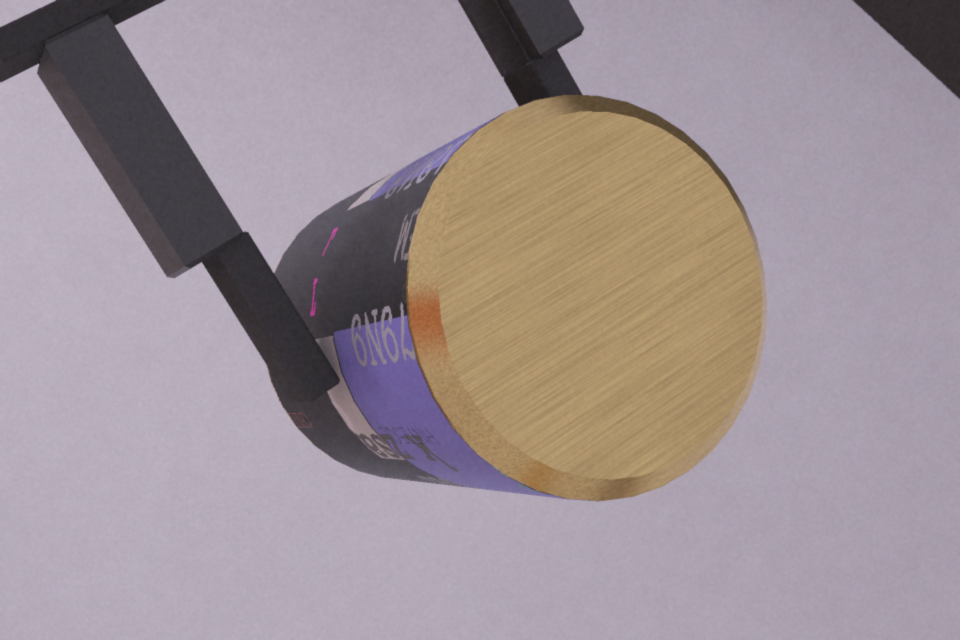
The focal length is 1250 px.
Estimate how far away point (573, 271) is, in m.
0.22
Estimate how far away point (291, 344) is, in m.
0.25
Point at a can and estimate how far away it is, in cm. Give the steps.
Position in the image: (534, 307)
Opposite edges: (506, 491), (534, 101)
Size in the image = sqrt((534 - 506)**2 + (491 - 101)**2) = 391 px
Real size ~ 7.1 cm
Depth = focal length * real size / size in the image = 1250 * 7.1 / 391 = 22.7 cm
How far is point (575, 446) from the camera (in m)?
0.22
